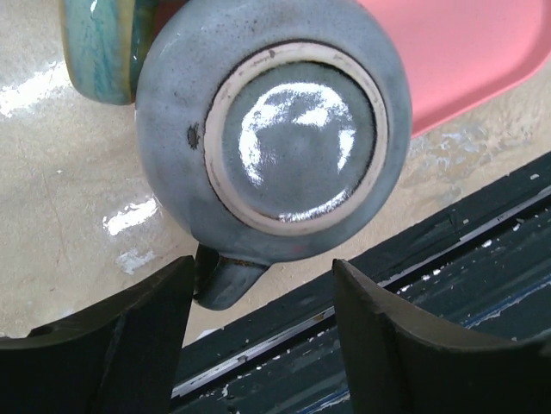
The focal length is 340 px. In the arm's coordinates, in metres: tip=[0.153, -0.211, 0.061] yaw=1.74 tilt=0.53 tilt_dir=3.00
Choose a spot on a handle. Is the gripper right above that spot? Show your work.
Handle: pixel (225, 279)
Where the gripper would land: (249, 223)
Error right in the image: about -0.017 m
Error up in the image: about 0.009 m (measured in the arm's xy plane; from this camera angle, the point appears below the landing spot)
Image right, in the arm's axes = (cos(yaw), sin(yaw)) = (cos(1.74), sin(1.74)) = (-0.168, 0.986)
Image up, in the arm's axes = (-sin(yaw), cos(yaw)) = (-0.986, -0.168)
Move = error right * image right + error up * image up = -0.017 * (-0.168, 0.986) + 0.009 * (-0.986, -0.168) = (-0.006, -0.018) m
Target = tip + move = (0.153, -0.211) + (-0.006, -0.018) = (0.147, -0.229) m
Length of the move = sqrt((-0.006)^2 + (-0.018)^2) = 0.019 m
Lined up (within 0.02 m)? 0.019 < 0.02, so yes
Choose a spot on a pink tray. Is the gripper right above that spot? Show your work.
Pink tray: pixel (466, 51)
Where the gripper would land: (249, 223)
Error right in the image: about 0.120 m
Error up in the image: about 0.095 m
Image right, in the arm's axes = (cos(yaw), sin(yaw)) = (cos(1.74), sin(1.74)) = (-0.168, 0.986)
Image up, in the arm's axes = (-sin(yaw), cos(yaw)) = (-0.986, -0.168)
Move = error right * image right + error up * image up = 0.120 * (-0.168, 0.986) + 0.095 * (-0.986, -0.168) = (-0.114, 0.102) m
Target = tip + move = (0.153, -0.211) + (-0.114, 0.102) = (0.039, -0.109) m
Length of the move = sqrt((-0.114)^2 + 0.102^2) = 0.153 m
Lined up (within 0.02 m)? 0.153 >= 0.02, so no
